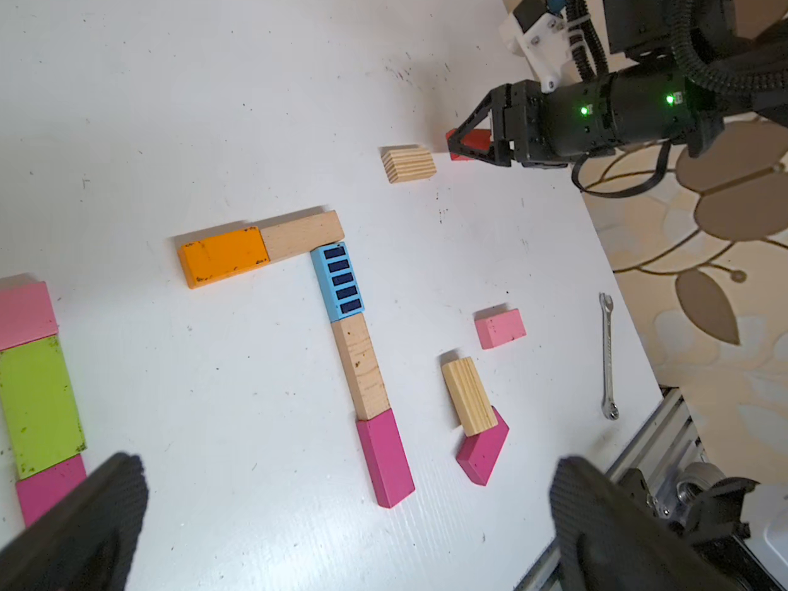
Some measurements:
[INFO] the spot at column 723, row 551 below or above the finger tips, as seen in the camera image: below
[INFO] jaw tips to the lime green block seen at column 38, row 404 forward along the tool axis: 95 mm
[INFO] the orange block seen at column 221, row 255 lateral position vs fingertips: 91 mm left
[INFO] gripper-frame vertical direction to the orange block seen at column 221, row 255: down
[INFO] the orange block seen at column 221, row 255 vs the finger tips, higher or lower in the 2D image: higher
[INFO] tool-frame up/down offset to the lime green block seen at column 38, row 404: 82 mm down
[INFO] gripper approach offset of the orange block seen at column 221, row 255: 196 mm
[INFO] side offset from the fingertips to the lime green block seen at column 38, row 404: 162 mm left
